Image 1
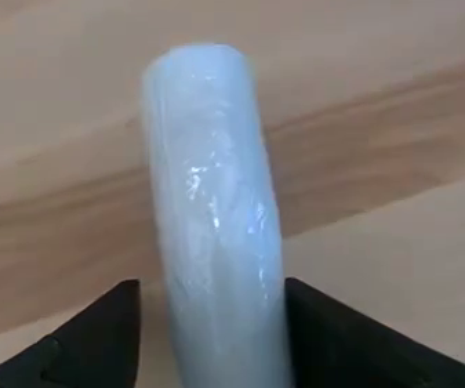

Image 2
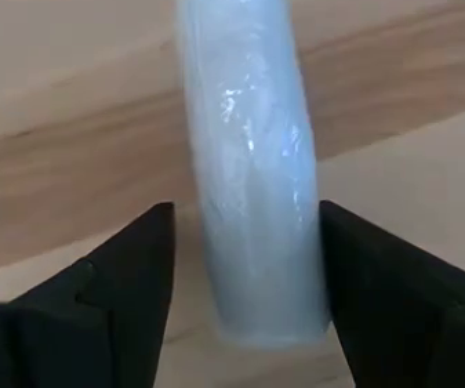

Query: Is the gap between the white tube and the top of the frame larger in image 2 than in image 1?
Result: no
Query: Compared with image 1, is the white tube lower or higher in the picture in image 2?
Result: higher
